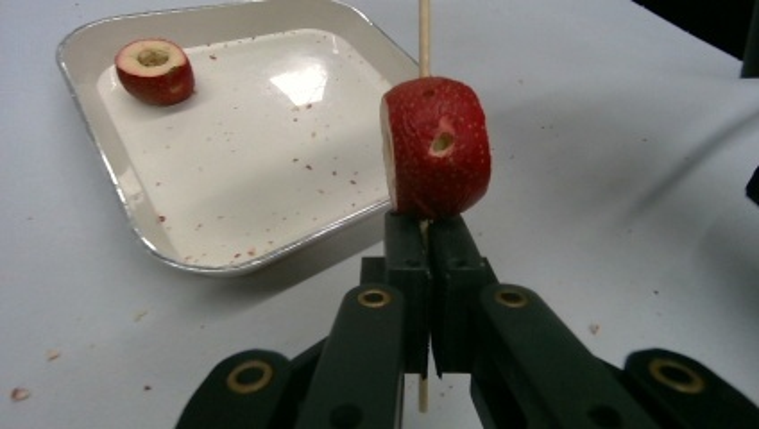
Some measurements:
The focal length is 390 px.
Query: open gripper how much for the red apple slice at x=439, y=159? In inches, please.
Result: 0.7 inches
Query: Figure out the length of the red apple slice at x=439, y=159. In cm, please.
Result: 2.9 centimeters
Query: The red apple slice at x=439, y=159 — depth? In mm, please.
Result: 73 millimeters
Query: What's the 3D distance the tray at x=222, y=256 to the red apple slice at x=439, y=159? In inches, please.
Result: 3.8 inches
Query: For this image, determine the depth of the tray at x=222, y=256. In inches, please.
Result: 5.4 inches
